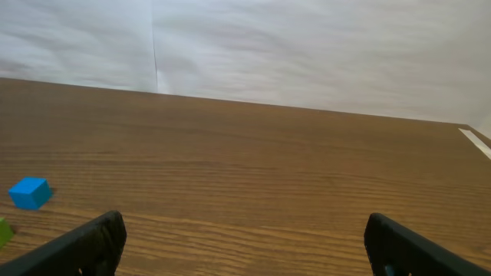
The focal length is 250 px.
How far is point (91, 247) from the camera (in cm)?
7.7
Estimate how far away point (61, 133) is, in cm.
44.8
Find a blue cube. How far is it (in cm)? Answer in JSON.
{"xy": [31, 191], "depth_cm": 29.3}
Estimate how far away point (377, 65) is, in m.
0.580
